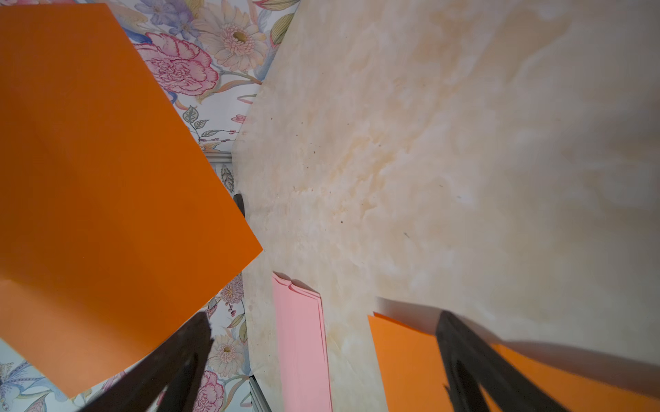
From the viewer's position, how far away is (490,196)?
0.445 ft

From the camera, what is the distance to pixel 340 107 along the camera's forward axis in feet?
0.842

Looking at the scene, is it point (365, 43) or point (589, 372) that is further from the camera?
point (365, 43)

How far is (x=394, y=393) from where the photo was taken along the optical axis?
0.658ft

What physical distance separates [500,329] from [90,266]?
0.278 m

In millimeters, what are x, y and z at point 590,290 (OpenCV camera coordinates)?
(120, 39, 103)

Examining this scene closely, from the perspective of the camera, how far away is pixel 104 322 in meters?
0.170

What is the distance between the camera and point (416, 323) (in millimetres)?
184

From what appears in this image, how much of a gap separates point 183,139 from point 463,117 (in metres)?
0.230

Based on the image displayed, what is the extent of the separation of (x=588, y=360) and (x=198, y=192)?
0.271 m

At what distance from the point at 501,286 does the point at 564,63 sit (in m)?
0.110

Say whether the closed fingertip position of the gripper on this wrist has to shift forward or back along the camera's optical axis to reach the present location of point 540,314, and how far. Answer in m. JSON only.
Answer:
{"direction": "forward", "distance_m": 0.023}

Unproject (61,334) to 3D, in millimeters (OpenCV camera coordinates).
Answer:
(-182, 90, 161)

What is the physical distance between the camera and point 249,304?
71.7cm

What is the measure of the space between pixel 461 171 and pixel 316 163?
19.0 centimetres

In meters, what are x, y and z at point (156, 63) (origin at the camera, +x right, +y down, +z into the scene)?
(-0.288, -0.217, 0.399)

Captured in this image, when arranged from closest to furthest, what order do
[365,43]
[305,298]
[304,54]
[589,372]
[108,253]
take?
[589,372]
[108,253]
[365,43]
[304,54]
[305,298]

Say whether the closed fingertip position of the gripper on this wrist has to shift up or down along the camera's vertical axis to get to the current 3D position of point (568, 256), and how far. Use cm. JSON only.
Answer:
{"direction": "up", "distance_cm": 2.4}

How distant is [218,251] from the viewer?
0.215 m

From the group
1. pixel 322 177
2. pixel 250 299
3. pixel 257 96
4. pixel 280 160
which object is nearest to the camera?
pixel 322 177

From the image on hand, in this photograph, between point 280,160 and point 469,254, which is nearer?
point 469,254

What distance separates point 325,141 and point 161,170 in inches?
6.80

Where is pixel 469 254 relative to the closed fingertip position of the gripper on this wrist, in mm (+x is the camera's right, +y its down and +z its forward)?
(93, -17, 52)

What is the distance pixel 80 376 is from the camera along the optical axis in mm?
165

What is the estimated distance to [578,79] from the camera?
104mm

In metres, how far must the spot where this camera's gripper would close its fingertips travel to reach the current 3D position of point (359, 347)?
0.191

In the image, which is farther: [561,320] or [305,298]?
[305,298]
